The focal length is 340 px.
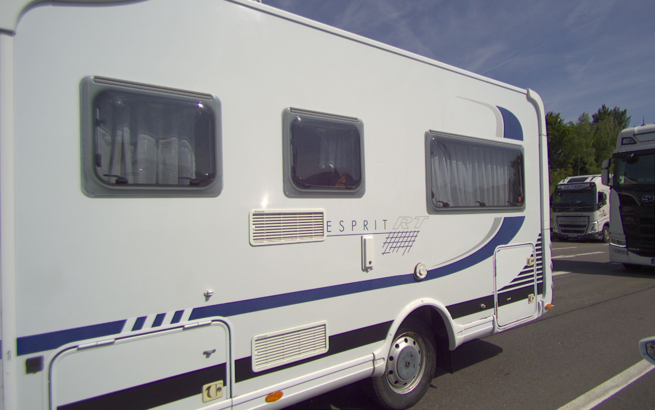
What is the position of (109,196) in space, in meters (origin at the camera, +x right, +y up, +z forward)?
(-0.88, 0.04, 1.34)

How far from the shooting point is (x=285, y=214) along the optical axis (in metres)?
1.92

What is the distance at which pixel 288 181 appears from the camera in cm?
190

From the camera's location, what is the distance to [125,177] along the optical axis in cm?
158

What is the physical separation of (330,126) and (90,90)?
1291 mm

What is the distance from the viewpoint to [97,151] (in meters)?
1.44

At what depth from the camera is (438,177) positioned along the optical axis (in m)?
2.76

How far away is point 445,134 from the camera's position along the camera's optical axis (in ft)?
8.63

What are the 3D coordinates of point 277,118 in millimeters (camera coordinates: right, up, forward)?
(-298, 482, 1897)

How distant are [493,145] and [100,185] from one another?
2.98 m

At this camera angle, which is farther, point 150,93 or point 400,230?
point 400,230

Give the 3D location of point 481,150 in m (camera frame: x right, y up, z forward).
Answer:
(1.41, 0.50, 3.13)

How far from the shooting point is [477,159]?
306cm

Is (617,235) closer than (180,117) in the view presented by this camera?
No

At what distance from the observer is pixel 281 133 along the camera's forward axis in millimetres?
1898

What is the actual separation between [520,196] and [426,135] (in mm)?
1413

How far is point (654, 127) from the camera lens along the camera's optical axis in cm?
835

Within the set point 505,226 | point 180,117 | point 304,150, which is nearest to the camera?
point 180,117

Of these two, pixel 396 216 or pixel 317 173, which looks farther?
pixel 317 173

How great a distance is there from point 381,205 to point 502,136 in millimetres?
1575

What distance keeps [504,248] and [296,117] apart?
2284 millimetres

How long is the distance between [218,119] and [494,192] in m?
2.61

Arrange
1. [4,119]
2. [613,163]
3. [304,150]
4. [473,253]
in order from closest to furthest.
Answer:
1. [4,119]
2. [473,253]
3. [304,150]
4. [613,163]
